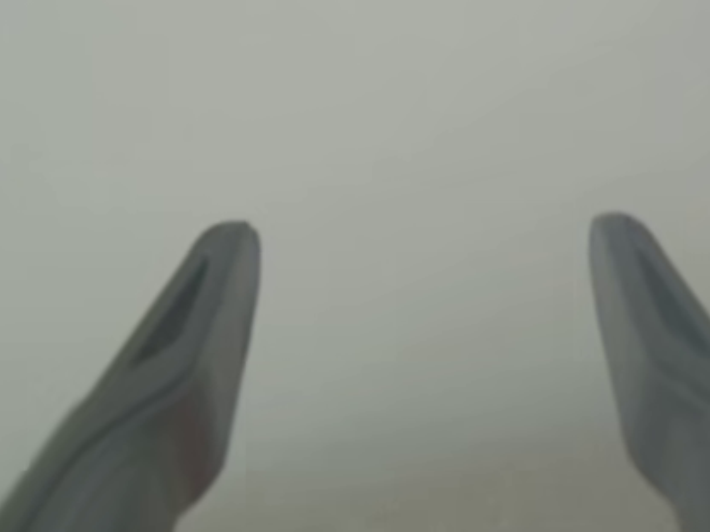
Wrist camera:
Q: What is the true 3D distance from the surface at (140,123) to the surface at (547,246)? Give it in mm.
A: 268
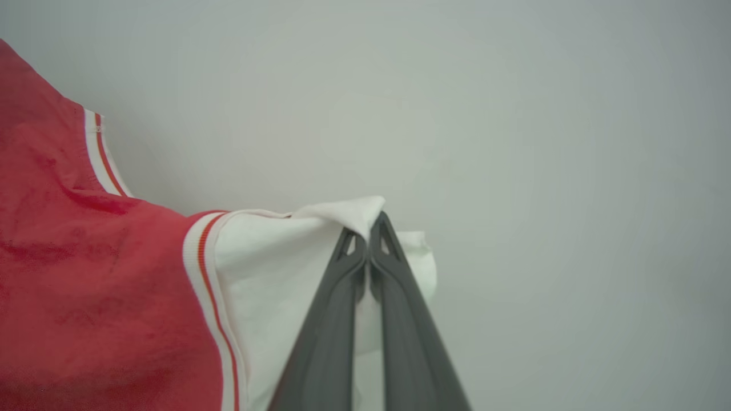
Q: What is the true 3D distance from the surface at (591,240) to the surface at (325,51)? Give it in mm.
A: 258
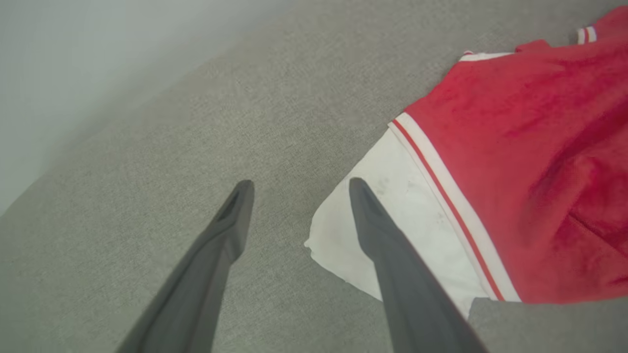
Q: What is the true 3D distance from the surface at (555,329) to the surface at (272,91)? Give it in mm.
A: 309
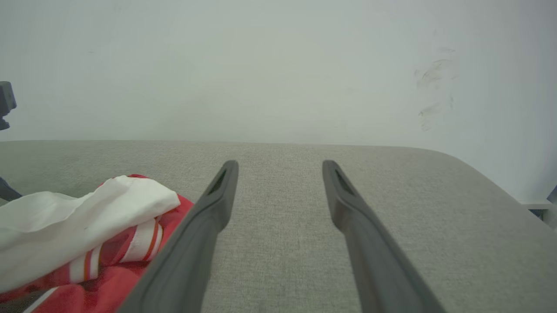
Q: What is the true 3D distance from the surface at (509,51) to the surface at (325,36)? Give it in mm.
A: 453
